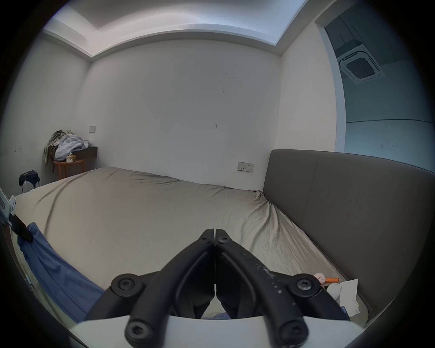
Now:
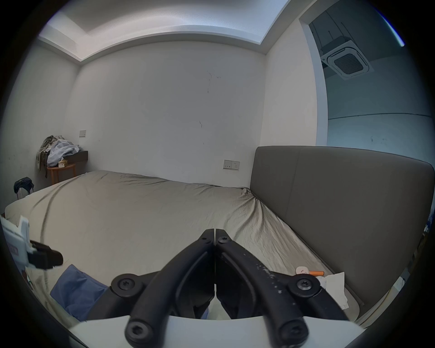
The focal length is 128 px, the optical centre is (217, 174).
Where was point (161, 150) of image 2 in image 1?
[174, 149]
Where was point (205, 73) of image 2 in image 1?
[221, 72]
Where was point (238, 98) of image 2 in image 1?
[253, 99]
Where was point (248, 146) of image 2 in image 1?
[263, 148]
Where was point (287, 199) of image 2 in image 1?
[304, 204]
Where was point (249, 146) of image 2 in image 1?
[263, 149]
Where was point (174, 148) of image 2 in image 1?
[187, 147]
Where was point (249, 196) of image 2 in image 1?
[262, 200]
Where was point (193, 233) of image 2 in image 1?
hidden
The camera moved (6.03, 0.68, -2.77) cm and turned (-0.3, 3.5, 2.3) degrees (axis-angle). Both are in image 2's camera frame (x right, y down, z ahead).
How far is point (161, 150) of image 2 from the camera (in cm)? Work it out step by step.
Same point in image 1: (174, 149)
Lens distortion: too large to triangulate
Estimated depth ≈ 131.5 cm
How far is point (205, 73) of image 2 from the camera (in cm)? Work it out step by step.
Same point in image 1: (221, 72)
Lens distortion: too large to triangulate
Estimated depth ≈ 119.1 cm
